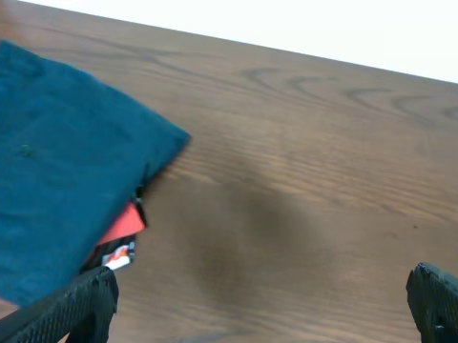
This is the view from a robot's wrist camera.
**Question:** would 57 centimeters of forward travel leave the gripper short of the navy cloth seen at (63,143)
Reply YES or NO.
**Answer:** NO.

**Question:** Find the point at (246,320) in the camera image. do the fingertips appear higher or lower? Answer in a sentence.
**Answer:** The fingertips are higher in the camera image.

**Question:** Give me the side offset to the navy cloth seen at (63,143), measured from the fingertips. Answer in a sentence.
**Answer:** Centering the tool tip on the navy cloth seen at (63,143) calls for a sideways translation of 8.7 inches to the left.

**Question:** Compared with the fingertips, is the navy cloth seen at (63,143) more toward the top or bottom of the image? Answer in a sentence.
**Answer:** The navy cloth seen at (63,143) is closer to the top edge than the fingertips.

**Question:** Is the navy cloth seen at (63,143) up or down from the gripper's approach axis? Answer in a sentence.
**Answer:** For pointing at the navy cloth seen at (63,143), the required vertical shift in the gripper's frame is down.

